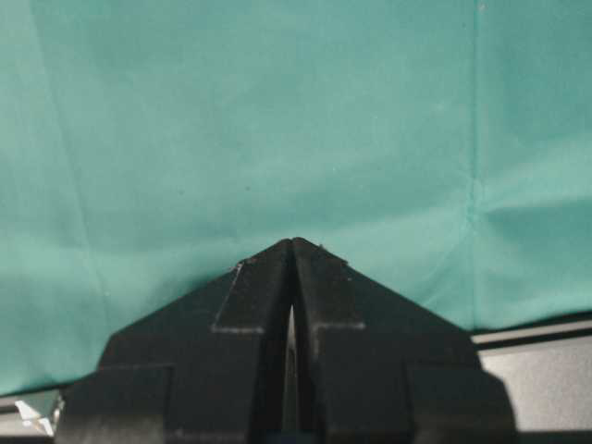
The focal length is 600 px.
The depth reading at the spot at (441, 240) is 398 millimetres.
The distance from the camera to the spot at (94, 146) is 348 millimetres.
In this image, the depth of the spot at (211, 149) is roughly 357 millimetres.
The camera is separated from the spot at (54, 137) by 343 millimetres.
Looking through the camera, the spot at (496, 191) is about 389 millimetres away.
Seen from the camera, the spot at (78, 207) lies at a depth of 361 millimetres.
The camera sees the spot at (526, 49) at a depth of 355 millimetres.
